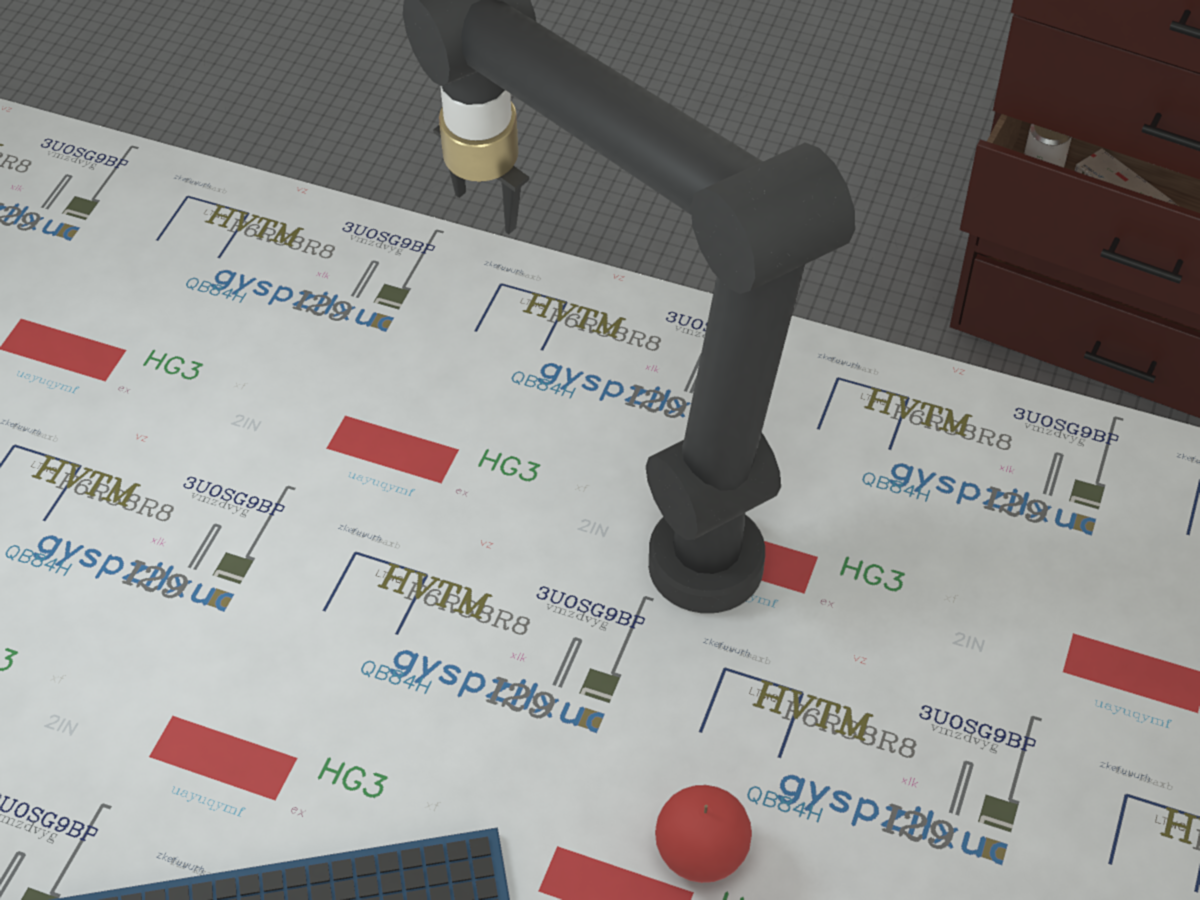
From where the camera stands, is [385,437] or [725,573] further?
[385,437]

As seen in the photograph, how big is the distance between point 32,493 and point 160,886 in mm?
447

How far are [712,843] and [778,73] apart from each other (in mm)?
2002

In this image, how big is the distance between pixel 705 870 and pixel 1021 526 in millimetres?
489

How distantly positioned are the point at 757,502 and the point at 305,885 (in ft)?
1.63

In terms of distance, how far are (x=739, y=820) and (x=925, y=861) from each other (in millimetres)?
171

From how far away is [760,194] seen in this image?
1.43 m

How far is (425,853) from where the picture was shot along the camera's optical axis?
168.3 centimetres

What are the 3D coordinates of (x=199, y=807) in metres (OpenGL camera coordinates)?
(-0.339, -0.302, -1.727)

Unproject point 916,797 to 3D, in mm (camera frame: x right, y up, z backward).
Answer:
(269, -295, -1737)

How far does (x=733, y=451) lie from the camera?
5.512 feet

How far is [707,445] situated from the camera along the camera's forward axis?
168.0 centimetres

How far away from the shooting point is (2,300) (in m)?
2.08

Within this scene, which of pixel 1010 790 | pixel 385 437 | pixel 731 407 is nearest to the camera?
pixel 731 407

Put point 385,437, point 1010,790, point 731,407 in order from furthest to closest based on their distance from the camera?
point 385,437
point 1010,790
point 731,407

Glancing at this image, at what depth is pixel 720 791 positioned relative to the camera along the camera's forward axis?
5.467 ft

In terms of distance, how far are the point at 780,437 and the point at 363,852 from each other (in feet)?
1.91

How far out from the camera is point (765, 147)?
328.2 cm

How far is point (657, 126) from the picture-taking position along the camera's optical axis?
5.021 feet

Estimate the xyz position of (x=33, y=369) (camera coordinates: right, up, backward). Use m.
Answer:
(-0.561, 0.080, -2.024)

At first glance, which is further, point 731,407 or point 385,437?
point 385,437

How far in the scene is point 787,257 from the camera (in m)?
1.44

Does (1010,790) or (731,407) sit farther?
(1010,790)
